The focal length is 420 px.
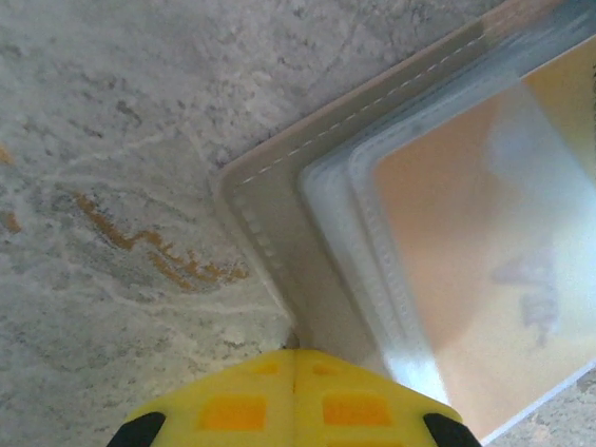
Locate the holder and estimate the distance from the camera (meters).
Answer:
(272, 226), 0.079 meters

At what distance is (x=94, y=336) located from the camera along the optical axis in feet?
0.243

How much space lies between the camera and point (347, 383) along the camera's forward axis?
0.073 meters

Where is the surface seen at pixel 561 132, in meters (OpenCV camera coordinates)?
(0.058, -0.020, 0.092)

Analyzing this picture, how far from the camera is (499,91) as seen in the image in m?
0.083

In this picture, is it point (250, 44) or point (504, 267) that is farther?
point (504, 267)

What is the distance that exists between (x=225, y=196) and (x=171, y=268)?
0.016 metres

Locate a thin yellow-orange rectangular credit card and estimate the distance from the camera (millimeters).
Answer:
(473, 247), 91 millimeters

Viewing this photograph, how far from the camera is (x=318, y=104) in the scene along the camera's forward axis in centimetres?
7.4

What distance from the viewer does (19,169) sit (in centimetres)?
6.0

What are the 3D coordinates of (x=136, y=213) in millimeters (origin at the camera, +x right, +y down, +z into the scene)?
(-27, -2, 69)

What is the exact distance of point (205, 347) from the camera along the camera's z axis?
8.4 cm

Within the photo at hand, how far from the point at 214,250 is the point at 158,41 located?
0.120 feet

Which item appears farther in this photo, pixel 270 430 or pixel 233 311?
pixel 233 311

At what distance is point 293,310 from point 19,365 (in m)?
0.051

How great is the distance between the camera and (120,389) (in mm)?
80

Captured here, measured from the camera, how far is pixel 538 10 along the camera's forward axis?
0.276 feet

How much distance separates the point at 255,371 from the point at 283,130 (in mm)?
45

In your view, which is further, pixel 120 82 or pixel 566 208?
pixel 566 208
